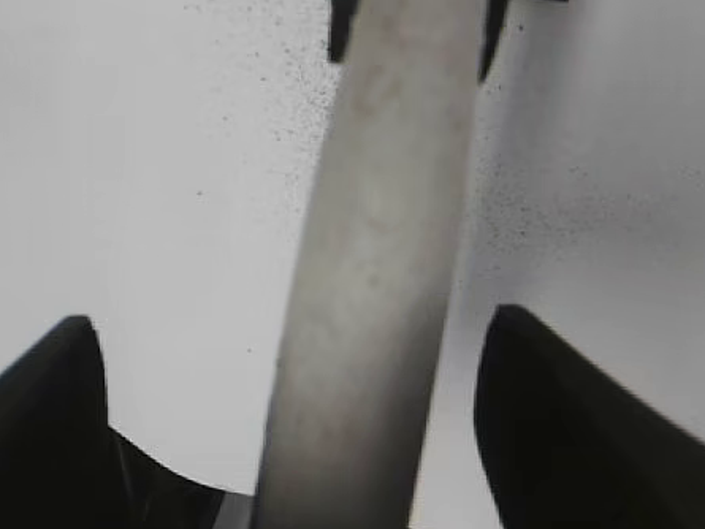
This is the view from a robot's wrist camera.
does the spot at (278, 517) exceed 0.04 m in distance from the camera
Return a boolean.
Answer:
True
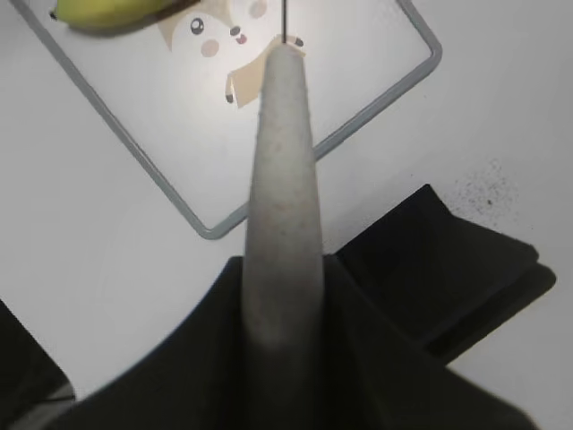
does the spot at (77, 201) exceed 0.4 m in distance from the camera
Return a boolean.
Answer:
False
